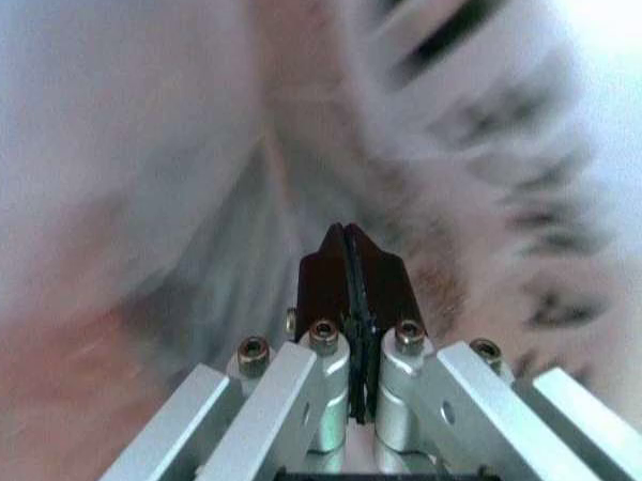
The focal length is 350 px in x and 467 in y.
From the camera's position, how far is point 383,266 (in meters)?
0.12

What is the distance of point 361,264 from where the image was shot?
4.59 inches

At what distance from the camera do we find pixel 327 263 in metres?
0.12

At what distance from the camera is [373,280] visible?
0.11m
